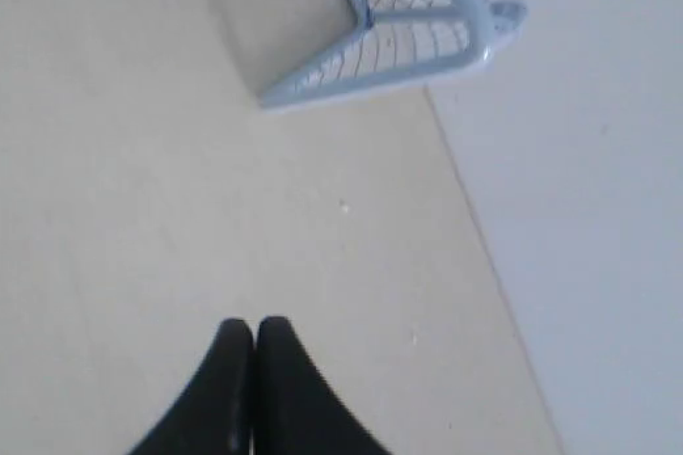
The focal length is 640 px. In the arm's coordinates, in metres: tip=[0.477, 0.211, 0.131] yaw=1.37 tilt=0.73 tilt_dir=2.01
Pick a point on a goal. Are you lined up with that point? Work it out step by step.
Goal: at (374, 79)
Where the gripper would land if lowered vertically: (24, 294)
Gap right in the picture ≈ 0.099 m
Gap up in the picture ≈ 0.080 m
Picture right, in the arm's axes = (cos(yaw), sin(yaw)) = (cos(1.37), sin(1.37)) = (0.199, 0.980)
Picture up, in the arm's axes = (-sin(yaw), cos(yaw)) = (-0.980, 0.199)
Move = gap right * picture right + gap up * picture up = 0.099 * (0.199, 0.980) + 0.080 * (-0.980, 0.199) = (-0.059, 0.113) m
New position = tip + move = (0.477, 0.211) + (-0.059, 0.113) = (0.418, 0.324) m
Distance to move = sqrt((-0.059)^2 + 0.113^2) = 0.127 m
Lined up (within 0.02 m)? 0.127 >= 0.02, so no
